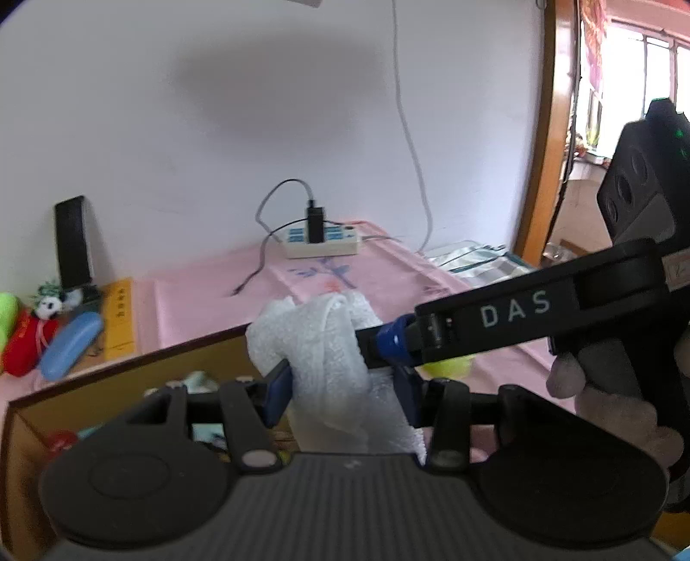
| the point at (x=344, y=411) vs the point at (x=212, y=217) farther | point at (x=212, y=217) |
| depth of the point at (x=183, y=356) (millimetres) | 268 |
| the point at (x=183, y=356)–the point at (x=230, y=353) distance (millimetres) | 49 |
